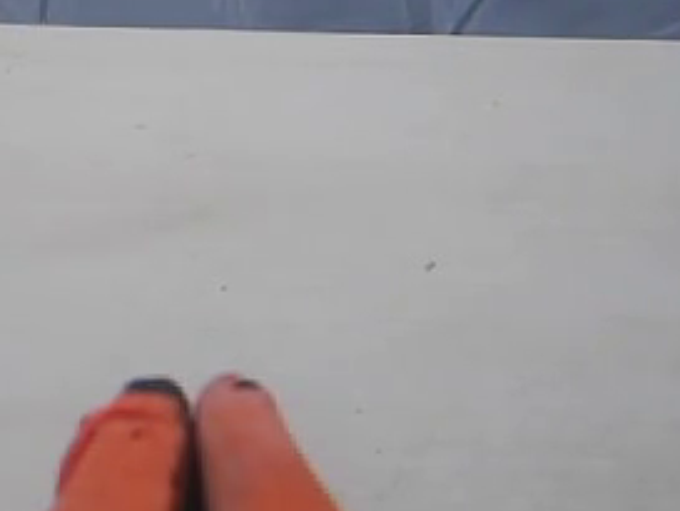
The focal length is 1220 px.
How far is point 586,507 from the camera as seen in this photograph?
1.301 ft

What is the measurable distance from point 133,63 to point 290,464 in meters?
0.560

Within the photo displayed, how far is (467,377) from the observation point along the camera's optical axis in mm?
443

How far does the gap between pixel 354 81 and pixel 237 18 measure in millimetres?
205

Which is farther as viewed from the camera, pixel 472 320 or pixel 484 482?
pixel 472 320

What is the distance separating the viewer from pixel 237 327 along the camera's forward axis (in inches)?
17.95

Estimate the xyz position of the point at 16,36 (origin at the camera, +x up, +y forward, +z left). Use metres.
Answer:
(0.121, 0.659, 0.179)

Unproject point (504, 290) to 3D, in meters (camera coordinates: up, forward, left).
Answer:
(-0.013, 0.489, -0.063)

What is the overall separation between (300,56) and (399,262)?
199 mm

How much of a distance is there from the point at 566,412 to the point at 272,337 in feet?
0.339

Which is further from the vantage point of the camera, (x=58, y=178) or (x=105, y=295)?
(x=58, y=178)

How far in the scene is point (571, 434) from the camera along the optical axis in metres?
0.423

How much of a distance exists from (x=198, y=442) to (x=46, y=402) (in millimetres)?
323

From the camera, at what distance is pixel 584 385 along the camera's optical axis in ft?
1.462

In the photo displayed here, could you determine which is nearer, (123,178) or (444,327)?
(444,327)

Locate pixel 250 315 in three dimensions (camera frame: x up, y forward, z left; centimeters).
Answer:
(-2.2, 46.2, 3.4)

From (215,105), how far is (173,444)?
51.2 centimetres

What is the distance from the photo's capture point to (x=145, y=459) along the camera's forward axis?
0.321 ft

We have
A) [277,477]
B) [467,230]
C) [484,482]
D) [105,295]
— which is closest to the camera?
[277,477]

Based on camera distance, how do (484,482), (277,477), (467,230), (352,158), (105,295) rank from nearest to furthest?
(277,477), (484,482), (105,295), (467,230), (352,158)

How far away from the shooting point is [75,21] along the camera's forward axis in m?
0.802

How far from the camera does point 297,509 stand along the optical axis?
0.094 metres

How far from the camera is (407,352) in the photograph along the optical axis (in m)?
0.452
